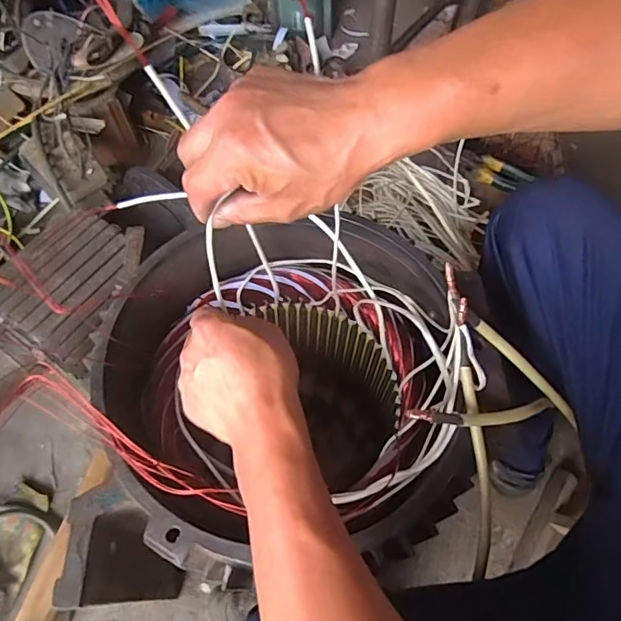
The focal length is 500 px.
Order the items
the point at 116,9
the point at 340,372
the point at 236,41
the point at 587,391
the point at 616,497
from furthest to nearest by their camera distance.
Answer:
the point at 236,41 → the point at 116,9 → the point at 340,372 → the point at 587,391 → the point at 616,497

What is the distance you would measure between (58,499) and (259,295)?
1.745 feet

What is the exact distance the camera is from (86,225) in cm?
81.2

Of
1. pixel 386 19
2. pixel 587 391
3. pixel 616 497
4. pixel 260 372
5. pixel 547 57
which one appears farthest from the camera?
pixel 386 19

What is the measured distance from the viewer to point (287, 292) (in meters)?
0.615

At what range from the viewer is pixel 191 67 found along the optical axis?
1355 mm

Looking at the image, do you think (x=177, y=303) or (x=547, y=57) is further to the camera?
(x=177, y=303)

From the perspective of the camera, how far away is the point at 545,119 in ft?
0.935

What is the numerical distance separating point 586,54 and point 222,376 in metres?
0.286

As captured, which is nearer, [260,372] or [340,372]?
[260,372]

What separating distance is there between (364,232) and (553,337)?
217mm

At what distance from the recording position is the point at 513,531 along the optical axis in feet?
2.524

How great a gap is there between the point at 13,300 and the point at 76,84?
45.8 cm

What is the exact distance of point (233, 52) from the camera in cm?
127.8

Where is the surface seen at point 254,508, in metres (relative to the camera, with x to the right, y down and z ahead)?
(-0.033, 0.118, 0.294)

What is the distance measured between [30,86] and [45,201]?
0.856 feet

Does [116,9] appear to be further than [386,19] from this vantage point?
Yes

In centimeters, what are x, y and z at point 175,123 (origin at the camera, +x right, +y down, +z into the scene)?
(-34.9, -48.4, 127.9)

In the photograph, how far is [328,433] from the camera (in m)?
0.814

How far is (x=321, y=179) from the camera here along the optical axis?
282 millimetres

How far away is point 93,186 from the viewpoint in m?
1.020

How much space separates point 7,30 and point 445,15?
106.2 cm

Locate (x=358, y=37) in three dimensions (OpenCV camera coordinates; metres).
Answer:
(0.136, -0.766, 1.387)
